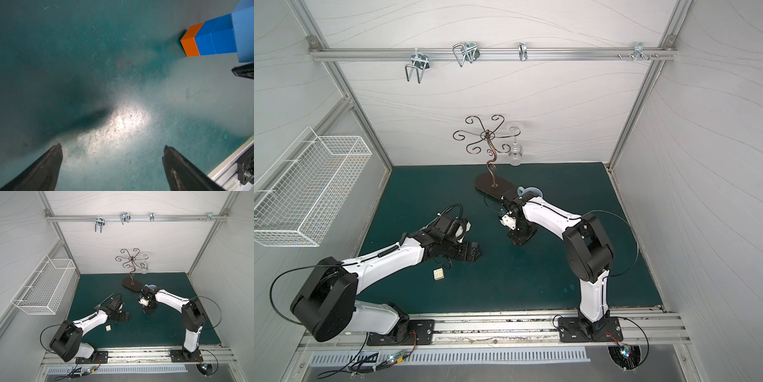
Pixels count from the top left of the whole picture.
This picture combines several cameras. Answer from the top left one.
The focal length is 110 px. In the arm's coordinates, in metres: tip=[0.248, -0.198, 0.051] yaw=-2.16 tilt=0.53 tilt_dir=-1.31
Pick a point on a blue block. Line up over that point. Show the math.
Blue block: pixel (226, 34)
Where the gripper would land: (101, 133)
Error right in the image ≈ 0.121 m
Error up in the image ≈ 0.106 m
Image right, in the arm's axes = (cos(yaw), sin(yaw)) = (cos(-2.16), sin(-2.16)) = (-0.556, -0.831)
Image up, in the arm's axes = (-sin(yaw), cos(yaw)) = (0.831, -0.556)
Move = error right * image right + error up * image up = 0.121 * (-0.556, -0.831) + 0.106 * (0.831, -0.556) = (0.021, -0.159) m
Goal = tip + move = (0.248, -0.198) + (0.021, -0.159) = (0.269, -0.357) m
Distance to move = sqrt(0.021^2 + (-0.159)^2) = 0.160 m
Lined up already (within 0.02 m)? 0.160 >= 0.02, so no
